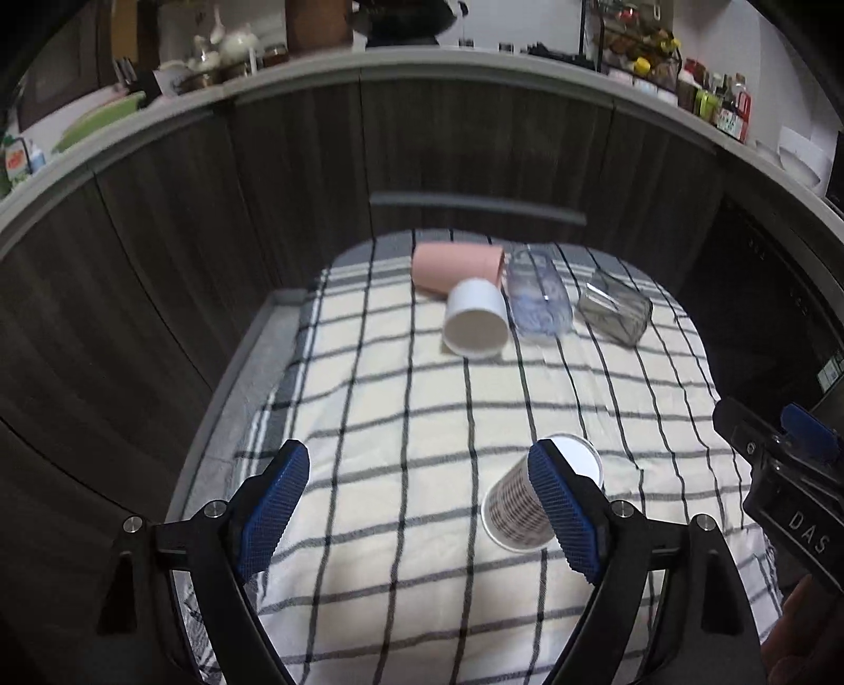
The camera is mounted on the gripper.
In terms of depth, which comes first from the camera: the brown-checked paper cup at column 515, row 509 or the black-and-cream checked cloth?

the brown-checked paper cup

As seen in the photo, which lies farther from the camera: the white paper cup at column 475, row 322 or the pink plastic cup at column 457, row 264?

the pink plastic cup

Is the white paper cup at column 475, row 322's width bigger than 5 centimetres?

yes

